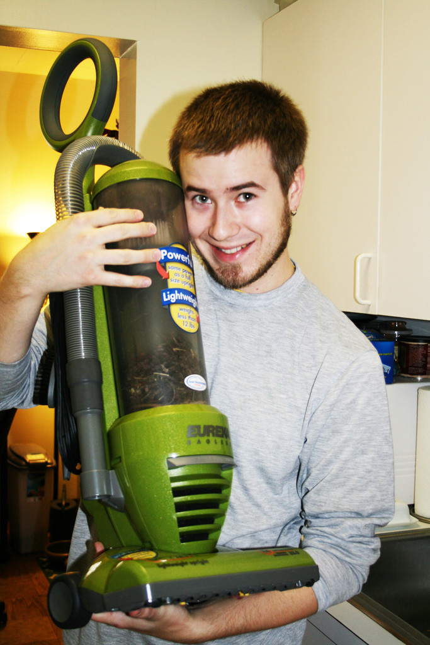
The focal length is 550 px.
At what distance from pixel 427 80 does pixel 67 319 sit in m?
1.05

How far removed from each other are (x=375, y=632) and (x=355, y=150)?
1198 mm

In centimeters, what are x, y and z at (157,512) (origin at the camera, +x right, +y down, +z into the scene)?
(-7, 24, 69)

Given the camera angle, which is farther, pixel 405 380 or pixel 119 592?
pixel 405 380

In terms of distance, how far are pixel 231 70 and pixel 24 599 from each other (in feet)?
8.73

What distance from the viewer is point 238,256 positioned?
37.7 inches

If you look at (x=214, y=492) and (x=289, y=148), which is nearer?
(x=214, y=492)

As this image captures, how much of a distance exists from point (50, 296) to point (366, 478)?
0.57 metres

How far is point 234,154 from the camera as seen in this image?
910 mm

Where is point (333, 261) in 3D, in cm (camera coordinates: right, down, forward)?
(36, -18, 165)

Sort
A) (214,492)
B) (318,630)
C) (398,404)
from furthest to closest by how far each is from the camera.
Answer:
1. (398,404)
2. (318,630)
3. (214,492)

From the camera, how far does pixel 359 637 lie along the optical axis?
45.2 inches

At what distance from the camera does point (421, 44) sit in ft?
4.32

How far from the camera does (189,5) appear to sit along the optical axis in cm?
189

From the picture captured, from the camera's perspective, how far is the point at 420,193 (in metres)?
1.33

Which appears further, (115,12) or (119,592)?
(115,12)

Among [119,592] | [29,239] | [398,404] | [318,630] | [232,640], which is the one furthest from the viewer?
[29,239]

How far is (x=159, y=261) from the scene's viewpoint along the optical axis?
772mm

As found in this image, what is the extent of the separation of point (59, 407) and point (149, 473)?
20 cm

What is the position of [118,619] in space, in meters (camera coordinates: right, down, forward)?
(-0.12, 0.37, 0.68)

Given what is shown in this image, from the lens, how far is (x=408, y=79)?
1354 millimetres

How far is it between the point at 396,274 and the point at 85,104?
9.86 ft

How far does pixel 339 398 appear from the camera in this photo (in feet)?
2.96
